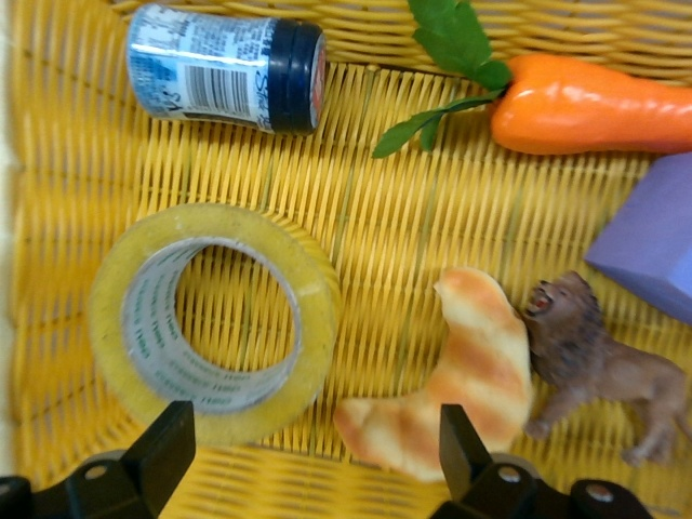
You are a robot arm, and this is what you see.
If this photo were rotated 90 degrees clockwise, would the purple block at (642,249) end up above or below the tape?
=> below
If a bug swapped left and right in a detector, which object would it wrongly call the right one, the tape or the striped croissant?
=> the tape
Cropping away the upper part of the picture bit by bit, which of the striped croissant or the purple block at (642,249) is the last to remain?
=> the striped croissant
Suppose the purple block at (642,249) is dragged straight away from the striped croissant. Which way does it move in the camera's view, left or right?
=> right
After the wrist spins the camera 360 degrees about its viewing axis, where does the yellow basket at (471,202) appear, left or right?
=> right
